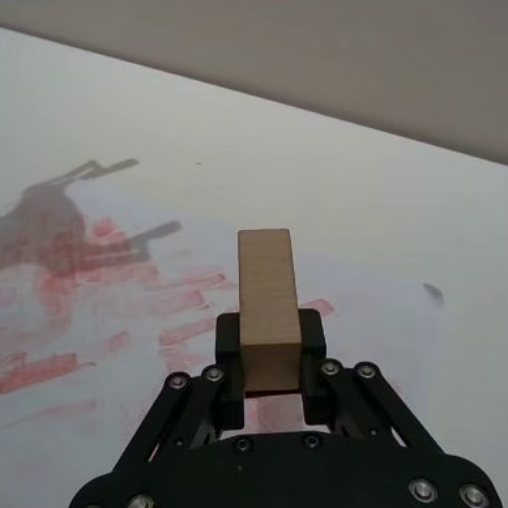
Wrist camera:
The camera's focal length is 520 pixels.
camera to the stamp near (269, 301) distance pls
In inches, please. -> 6.4
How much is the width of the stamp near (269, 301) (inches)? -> 0.7
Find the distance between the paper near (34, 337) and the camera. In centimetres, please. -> 29.2
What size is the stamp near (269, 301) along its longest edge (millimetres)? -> 52
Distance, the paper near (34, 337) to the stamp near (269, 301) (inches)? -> 7.5
